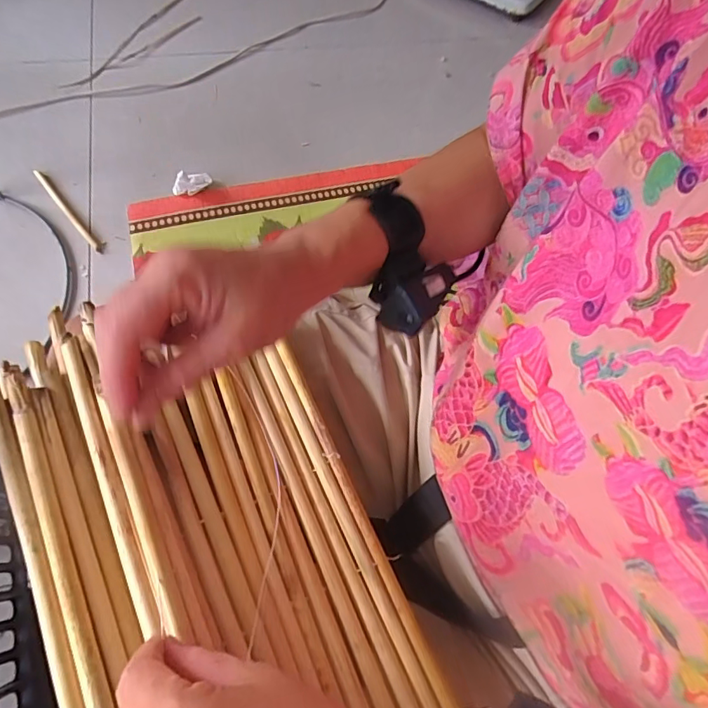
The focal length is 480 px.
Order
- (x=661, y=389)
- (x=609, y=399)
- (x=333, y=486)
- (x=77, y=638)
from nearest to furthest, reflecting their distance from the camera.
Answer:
(x=661, y=389)
(x=609, y=399)
(x=77, y=638)
(x=333, y=486)

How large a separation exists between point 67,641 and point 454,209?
35.1 cm

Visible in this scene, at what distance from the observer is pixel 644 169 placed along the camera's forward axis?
215 millimetres

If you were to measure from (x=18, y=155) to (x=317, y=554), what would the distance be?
2.399 ft

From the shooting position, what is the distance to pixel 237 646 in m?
0.289

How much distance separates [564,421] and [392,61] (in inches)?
34.70

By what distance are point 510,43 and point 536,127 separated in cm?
83.2

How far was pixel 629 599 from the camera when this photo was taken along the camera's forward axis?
9.84 inches

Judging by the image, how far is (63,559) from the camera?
27.8 cm

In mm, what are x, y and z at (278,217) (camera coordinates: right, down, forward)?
(-113, -202, 689)

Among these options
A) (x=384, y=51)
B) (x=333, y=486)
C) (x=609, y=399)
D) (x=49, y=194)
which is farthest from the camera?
(x=384, y=51)

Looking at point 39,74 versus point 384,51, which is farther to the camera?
point 384,51

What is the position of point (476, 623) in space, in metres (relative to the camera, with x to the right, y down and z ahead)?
(0.090, 0.200, 0.386)

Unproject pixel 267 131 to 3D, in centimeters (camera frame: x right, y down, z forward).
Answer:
(-14.7, -37.7, 77.8)

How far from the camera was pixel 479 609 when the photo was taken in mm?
383

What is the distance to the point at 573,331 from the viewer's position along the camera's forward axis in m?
0.255

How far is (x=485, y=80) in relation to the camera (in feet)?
2.997

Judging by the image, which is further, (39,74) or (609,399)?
(39,74)

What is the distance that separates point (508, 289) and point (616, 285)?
0.203ft

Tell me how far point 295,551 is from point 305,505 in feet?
0.103

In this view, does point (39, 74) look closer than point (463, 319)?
No

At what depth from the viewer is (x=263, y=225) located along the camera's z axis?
0.681m

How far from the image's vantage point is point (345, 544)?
353mm
